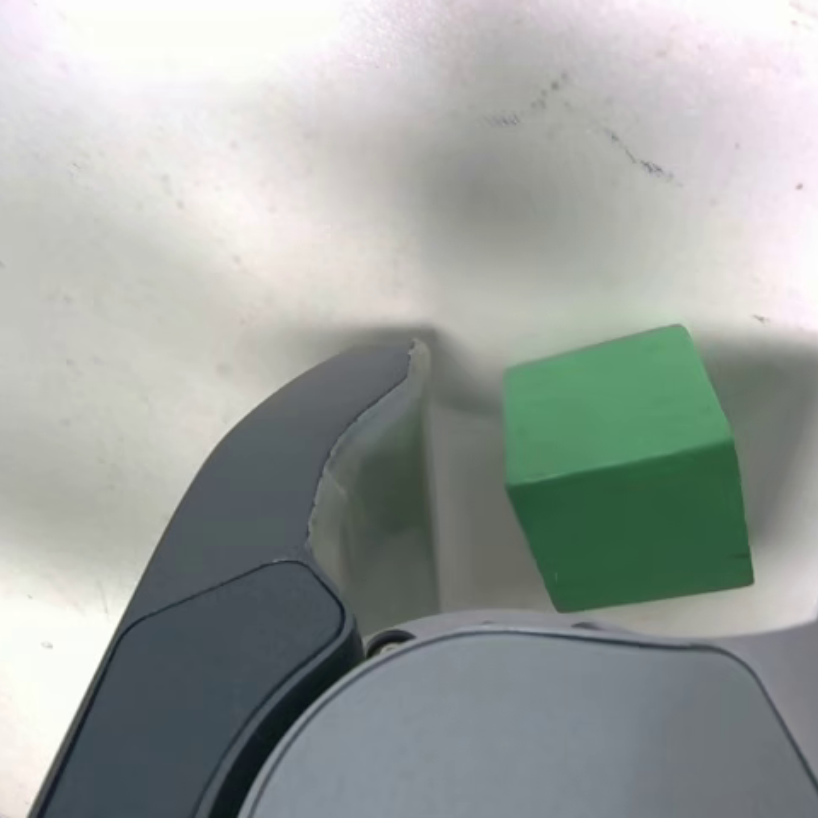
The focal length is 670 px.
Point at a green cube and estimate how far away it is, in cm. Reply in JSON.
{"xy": [622, 486], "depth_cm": 11.3}
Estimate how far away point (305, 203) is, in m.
0.133
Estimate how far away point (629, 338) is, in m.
0.141
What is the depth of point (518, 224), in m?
0.132
